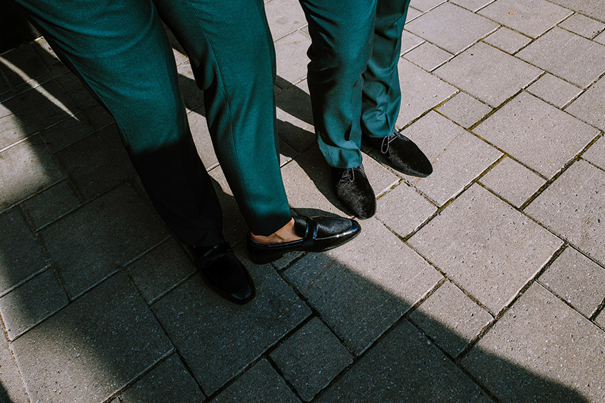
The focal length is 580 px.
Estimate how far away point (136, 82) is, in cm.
104.9
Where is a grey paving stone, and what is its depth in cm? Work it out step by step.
Location: (228, 324)
Edge pixels: (173, 340), (304, 303)
Span in the image = sqrt((304 - 173)**2 + (340 - 303)**2) = 136 px
Physical span ~ 31.9 cm
Depth = focal length * physical span / span in the image = 580 * 31.9 / 136 = 136.0 cm
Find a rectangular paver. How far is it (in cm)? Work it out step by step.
Location: (486, 247)
Edge pixels: (426, 226), (542, 265)
Span in the image = sqrt((542 - 426)**2 + (265 - 226)**2) = 122 px
Physical span ~ 31.3 cm
Depth = focal length * physical span / span in the image = 580 * 31.3 / 122 = 148.8 cm
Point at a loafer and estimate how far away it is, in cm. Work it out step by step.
Location: (310, 240)
Edge pixels: (249, 254), (357, 223)
Span in the image = sqrt((357 - 249)**2 + (254 - 223)**2) = 112 px
Physical span ~ 27.5 cm
Depth = focal length * physical span / span in the image = 580 * 27.5 / 112 = 142.4 cm
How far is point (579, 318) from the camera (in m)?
1.34
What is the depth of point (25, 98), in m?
1.99
